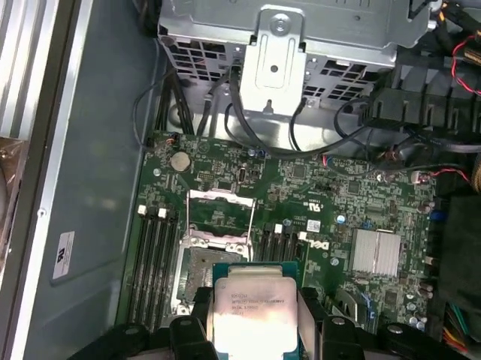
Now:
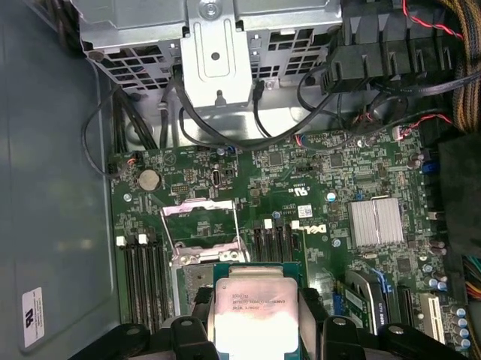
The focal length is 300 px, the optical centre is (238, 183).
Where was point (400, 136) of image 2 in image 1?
[418, 181]
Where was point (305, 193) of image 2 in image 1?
[318, 209]
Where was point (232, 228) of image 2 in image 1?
[244, 224]
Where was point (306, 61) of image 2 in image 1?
[350, 91]
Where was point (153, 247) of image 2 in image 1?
[169, 223]
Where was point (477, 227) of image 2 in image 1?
[467, 280]
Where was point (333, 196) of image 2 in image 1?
[342, 218]
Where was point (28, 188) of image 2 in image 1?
[86, 144]
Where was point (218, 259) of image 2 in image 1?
[224, 248]
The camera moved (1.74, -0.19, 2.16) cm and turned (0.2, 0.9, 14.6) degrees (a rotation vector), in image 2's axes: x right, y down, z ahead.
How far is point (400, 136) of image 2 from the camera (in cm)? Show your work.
Match in image 1: (418, 181)
Lens distortion: small
With the camera's turn undone = (418, 181) rotated by (-0.2, -0.9, -14.6) degrees = (406, 138)
Parallax in x = 406 - 400 = 6 px, too small to triangulate
Depth by eye ≈ 28.4 cm
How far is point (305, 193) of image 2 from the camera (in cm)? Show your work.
Match in image 1: (318, 209)
Lens distortion: small
With the camera's turn undone = (318, 209) rotated by (-0.2, -0.9, -14.6) degrees = (317, 190)
Parallax in x = 317 - 305 = 12 px
Pixels from centre = 317 - 238 = 79 px
Depth = (focal length * move right - pixels from centre * move ahead) / parallax = (300 * 1.74 - 79 * 2.16) / 12 = (522 - 170.64) / 12 = 351.36 / 12 = 29.3 cm
